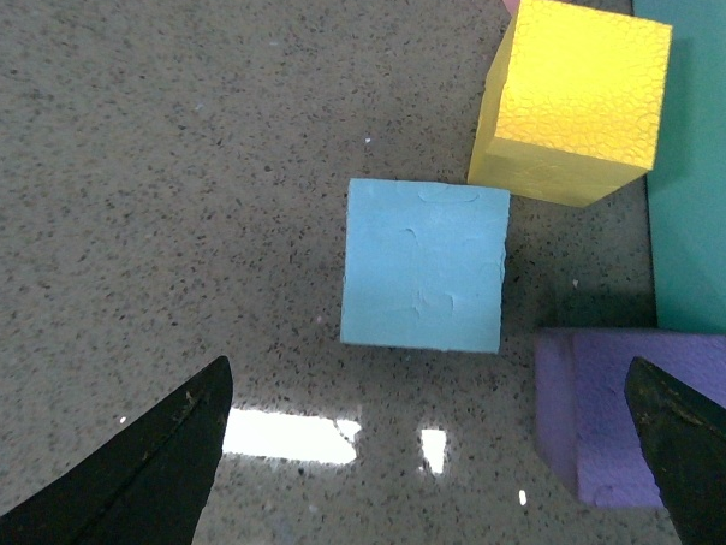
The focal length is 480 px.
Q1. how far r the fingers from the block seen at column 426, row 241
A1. about 70 millimeters

